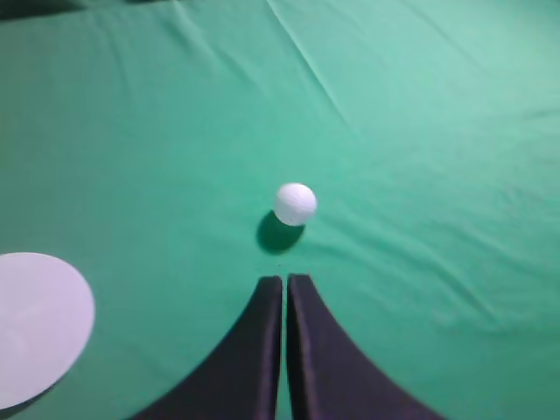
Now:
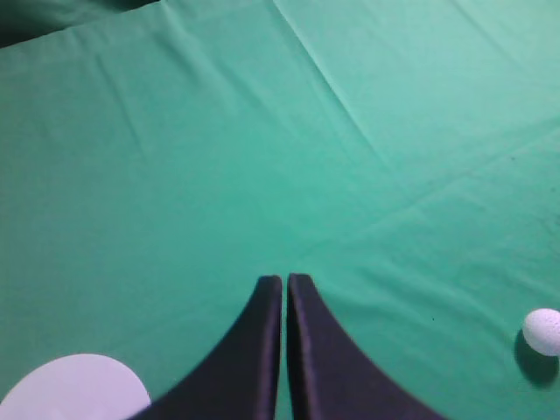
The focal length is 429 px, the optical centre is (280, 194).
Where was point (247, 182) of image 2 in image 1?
[225, 135]
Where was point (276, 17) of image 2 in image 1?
[271, 17]
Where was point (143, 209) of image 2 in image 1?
[127, 147]
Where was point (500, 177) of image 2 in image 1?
[463, 152]
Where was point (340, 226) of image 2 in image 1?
[307, 178]
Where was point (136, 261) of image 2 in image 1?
[113, 187]
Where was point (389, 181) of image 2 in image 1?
[358, 147]
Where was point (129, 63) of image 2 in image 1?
[135, 38]
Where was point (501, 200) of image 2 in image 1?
[463, 171]
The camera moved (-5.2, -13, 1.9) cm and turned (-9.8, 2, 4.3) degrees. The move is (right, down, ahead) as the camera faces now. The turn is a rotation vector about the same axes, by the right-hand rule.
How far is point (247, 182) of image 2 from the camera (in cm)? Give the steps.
In image 1: (225, 135)
Lens distortion: small
With the camera's turn undone = (225, 135) rotated by (9.8, -2, -4.3) degrees = (200, 62)
Shift in y = 62 − 182 = -120 px
Pixels from centre = 62 − 194 = -132 px
Depth = (focal length × move down − pixels from centre × move ahead) ÷ shift = (429 × (-13) − (-132) × 1.9) ÷ (-120) = (-5577 − (-250.8)) ÷ (-120) = -5326.2 ÷ (-120) = 44.4 cm
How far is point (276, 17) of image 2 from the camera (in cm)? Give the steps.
In image 1: (271, 17)
Lens distortion: small
With the camera's turn undone = (271, 17) rotated by (9.8, -2, -4.3) degrees = (237, -75)
Shift in y = -75 − 17 = -92 px
Pixels from centre = -75 − 194 = -269 px
Depth = (focal length × move down − pixels from centre × move ahead) ÷ shift = (429 × (-13) − (-269) × 1.9) ÷ (-92) = (-5577 − (-511.1)) ÷ (-92) = -5065.9 ÷ (-92) = 55.1 cm
